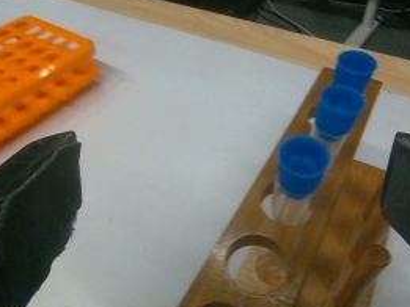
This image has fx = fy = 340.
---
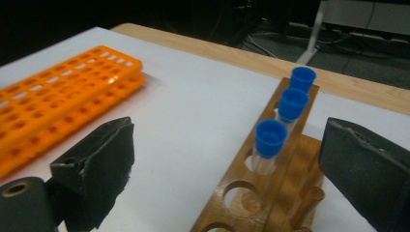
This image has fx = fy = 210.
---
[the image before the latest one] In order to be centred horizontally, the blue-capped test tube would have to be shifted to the left.
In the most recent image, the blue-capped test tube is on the right.
